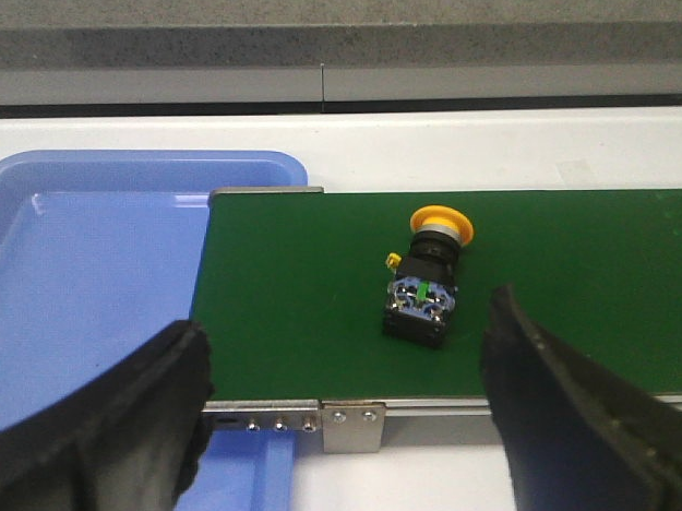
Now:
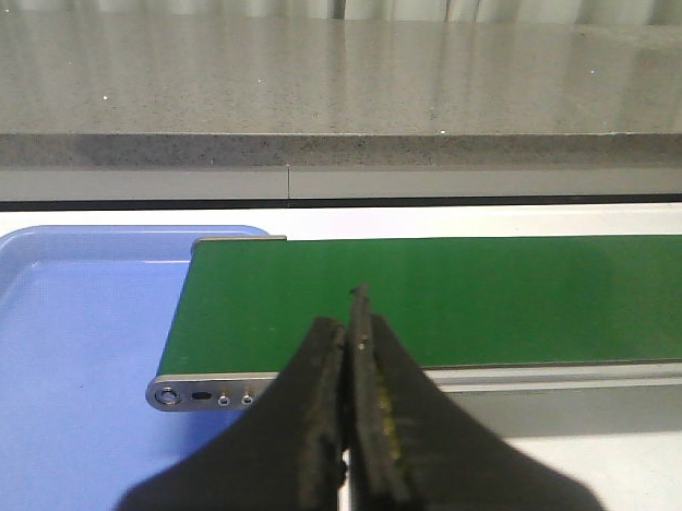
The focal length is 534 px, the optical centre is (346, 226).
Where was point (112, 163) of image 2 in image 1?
[108, 63]
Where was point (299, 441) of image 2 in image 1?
on the gripper
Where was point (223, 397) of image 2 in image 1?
[252, 426]
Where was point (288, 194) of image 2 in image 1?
[323, 97]
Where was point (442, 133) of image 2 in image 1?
[524, 20]
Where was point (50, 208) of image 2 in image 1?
[46, 114]
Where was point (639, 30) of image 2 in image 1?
out of view
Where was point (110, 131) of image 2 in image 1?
[100, 24]
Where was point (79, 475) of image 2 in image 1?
hidden
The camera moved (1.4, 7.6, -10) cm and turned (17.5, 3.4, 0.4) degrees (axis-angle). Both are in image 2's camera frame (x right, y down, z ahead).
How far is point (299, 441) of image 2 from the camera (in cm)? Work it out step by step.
Match in image 1: it moves with the camera, so can't triangulate
Estimated depth ~ 7.0 cm
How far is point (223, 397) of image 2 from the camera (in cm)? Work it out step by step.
Match in image 1: (252, 426)
Lens distortion: small
Corrected for the turn = (252, 426) rotated by (-17.5, -3.4, -0.4) degrees = (200, 650)
Parallax in y = 650 - 397 = 253 px
Pixels from centre = 650 - 226 = 424 px
Depth = (focal length * move down - pixels from centre * move ahead) / parallax = (534 * 7.6 - 424 * (-10)) / 253 = (4058.4 - (-4240)) / 253 = 8298.4 / 253 = 32.8 cm
